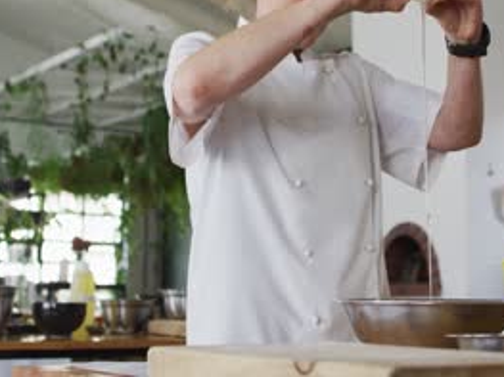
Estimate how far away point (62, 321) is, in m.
4.191
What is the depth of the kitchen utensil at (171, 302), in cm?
482.4
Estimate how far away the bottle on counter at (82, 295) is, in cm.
485.9
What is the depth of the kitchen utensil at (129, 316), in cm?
454.7
